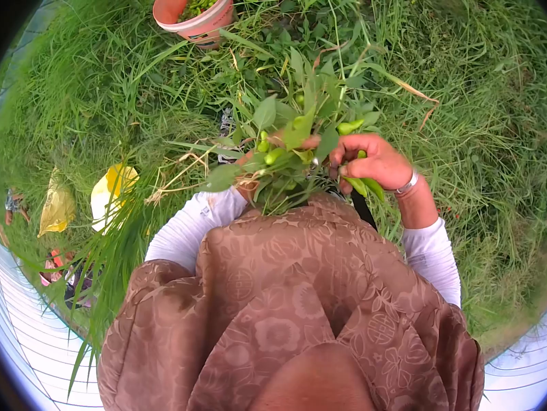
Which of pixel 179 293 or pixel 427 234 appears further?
pixel 427 234

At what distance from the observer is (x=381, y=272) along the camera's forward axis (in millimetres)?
160

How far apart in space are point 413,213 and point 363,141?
0.12 meters

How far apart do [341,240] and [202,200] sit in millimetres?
214

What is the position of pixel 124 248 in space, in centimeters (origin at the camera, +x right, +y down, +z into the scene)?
(-48.0, 13.8, 53.7)

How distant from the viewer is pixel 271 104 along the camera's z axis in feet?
0.80

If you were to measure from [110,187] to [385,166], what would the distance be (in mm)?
1188

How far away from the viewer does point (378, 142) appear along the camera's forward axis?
0.764 feet

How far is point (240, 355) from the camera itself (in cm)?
10.2

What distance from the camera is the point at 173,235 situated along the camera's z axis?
0.942 feet

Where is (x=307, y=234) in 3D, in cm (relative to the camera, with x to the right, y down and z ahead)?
(2.9, 2.5, 17.8)

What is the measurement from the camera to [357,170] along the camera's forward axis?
23.8 centimetres

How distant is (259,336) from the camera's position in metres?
0.11

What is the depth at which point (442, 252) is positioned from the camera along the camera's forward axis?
0.23 meters

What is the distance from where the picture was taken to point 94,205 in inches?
36.99

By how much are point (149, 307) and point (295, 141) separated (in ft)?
0.74

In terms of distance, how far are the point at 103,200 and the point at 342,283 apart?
1.25 m

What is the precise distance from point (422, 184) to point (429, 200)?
0.03 meters

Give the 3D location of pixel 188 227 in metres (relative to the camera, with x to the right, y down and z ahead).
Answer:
(-0.125, 0.033, 0.288)
